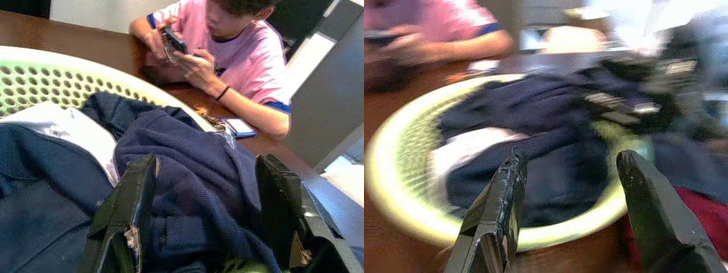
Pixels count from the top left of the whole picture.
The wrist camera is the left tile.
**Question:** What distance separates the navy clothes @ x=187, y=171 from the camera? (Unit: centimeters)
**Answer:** approximately 14.5 centimeters

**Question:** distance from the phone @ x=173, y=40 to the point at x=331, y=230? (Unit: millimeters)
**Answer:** approximately 515 millimeters

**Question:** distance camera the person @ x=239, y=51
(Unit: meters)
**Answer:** approximately 0.698 meters

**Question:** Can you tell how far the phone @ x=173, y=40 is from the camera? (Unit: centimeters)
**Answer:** approximately 51.8 centimeters

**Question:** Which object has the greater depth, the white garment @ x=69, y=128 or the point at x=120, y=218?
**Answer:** the white garment @ x=69, y=128

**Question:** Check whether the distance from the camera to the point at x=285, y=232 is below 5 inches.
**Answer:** yep

